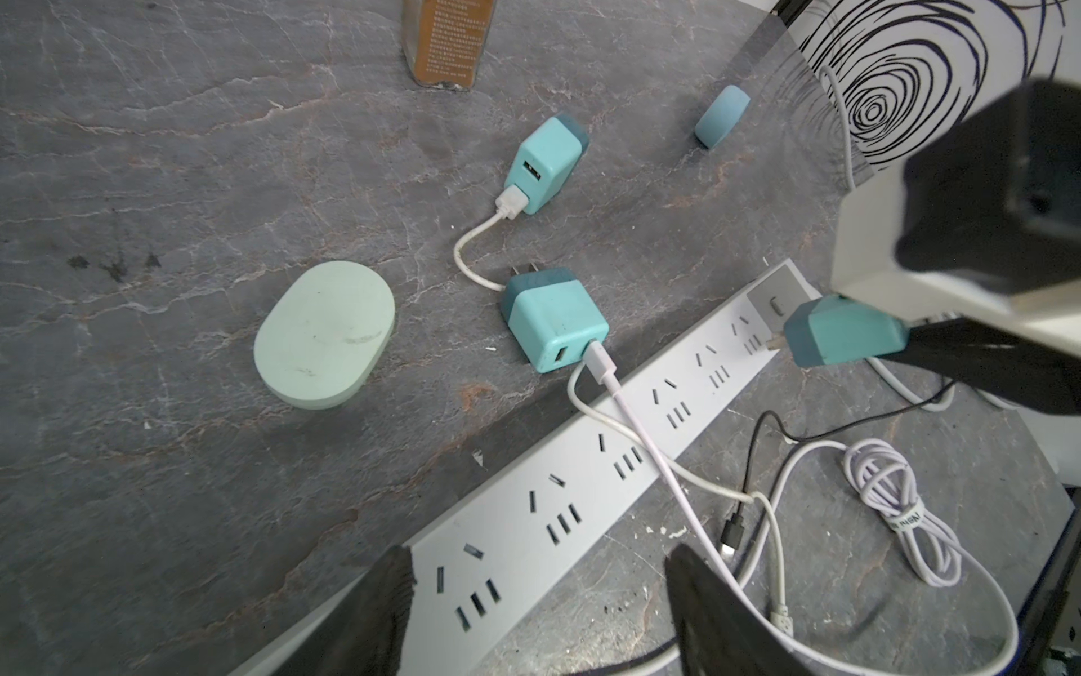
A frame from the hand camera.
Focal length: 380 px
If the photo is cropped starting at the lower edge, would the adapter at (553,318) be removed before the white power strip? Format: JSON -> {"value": "no"}
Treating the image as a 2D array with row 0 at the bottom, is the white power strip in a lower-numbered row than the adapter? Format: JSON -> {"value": "yes"}
